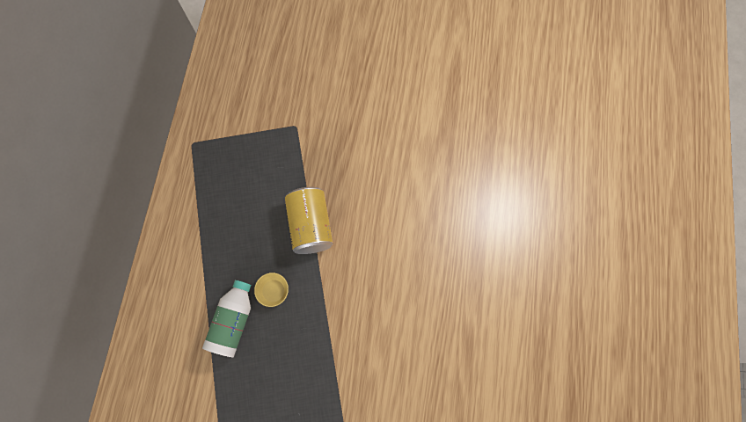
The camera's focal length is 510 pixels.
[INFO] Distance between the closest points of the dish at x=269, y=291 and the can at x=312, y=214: 4.9 cm
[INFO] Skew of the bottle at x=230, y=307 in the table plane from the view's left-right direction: 74°
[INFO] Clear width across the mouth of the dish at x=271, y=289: 5.8 cm
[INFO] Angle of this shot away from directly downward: 15°
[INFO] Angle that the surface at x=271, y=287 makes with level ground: 0°
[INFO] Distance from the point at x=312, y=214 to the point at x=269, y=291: 17.0 cm
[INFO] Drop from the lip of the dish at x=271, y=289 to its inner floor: 1.9 cm
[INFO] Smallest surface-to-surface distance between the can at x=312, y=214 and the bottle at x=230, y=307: 9.7 cm
